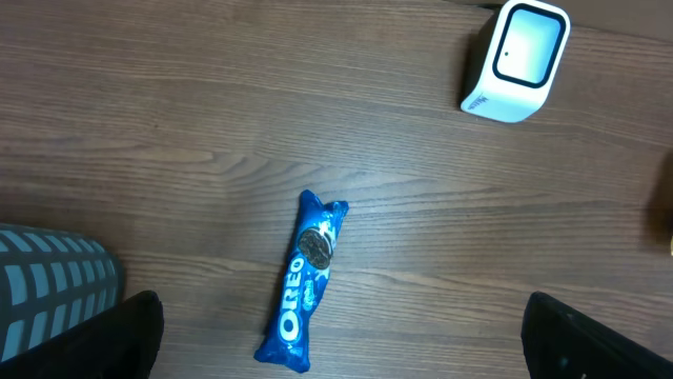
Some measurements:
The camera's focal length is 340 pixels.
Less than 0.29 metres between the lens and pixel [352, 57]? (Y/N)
N
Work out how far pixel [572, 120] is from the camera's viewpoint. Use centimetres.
48.1
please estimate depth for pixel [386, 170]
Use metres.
0.439
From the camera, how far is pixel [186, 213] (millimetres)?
402
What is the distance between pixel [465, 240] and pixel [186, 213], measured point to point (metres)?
0.348
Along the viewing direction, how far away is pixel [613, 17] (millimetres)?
506
